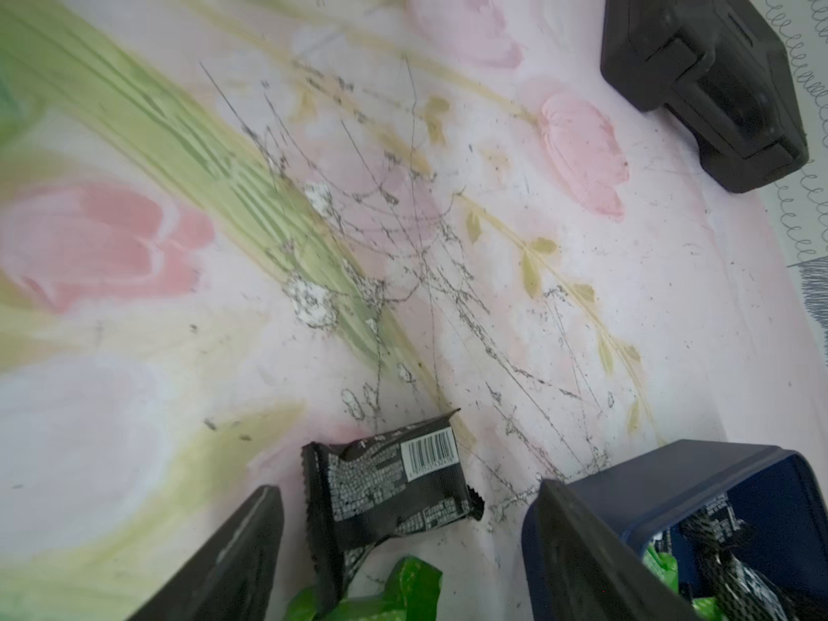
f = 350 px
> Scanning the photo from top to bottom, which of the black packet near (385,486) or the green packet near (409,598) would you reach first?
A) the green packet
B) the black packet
B)
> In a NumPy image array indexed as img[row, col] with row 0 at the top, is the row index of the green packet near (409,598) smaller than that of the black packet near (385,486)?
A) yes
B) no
B)
